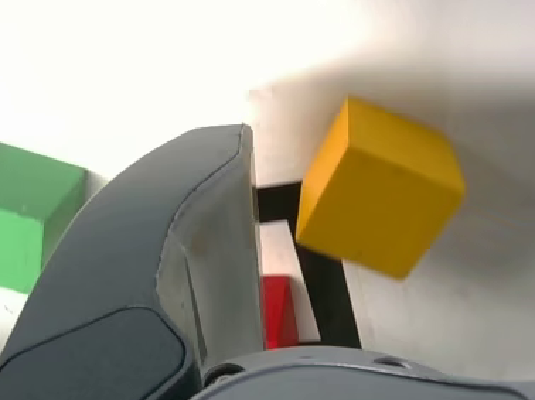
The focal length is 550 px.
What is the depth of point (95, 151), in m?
0.23
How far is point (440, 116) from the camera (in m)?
0.20
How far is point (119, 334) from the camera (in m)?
0.07
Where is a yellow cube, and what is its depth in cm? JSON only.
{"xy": [380, 185], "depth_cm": 17.0}
